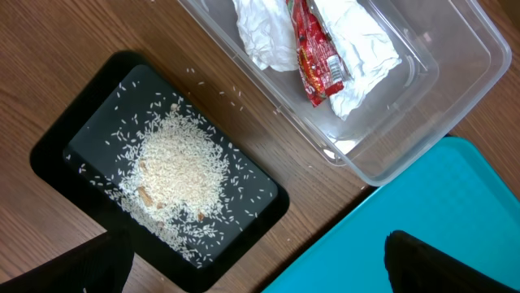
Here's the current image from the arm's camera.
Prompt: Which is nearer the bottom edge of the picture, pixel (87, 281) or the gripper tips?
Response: Pixel (87, 281) is nearer the bottom of the picture than the gripper tips.

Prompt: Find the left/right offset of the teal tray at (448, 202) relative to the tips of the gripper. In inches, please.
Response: Just about 10.8 inches right.

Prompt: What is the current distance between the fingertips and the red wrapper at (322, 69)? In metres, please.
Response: Close to 0.267 metres.

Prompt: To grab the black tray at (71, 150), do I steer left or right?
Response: Hmm, left.

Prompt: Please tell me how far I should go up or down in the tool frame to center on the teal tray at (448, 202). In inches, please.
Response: The TCP, moving up or down in the gripper's frame to center on the teal tray at (448, 202), needs to go 6.6 inches down.

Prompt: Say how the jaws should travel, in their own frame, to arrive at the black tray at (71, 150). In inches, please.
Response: Move 9.7 inches left, 3.2 inches down and 9.2 inches forward.

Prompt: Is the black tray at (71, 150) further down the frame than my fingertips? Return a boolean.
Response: False.

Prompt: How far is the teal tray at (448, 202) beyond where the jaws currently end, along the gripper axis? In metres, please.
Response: About 0.239 metres, forward only.

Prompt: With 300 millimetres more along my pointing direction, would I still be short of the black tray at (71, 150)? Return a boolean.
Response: false

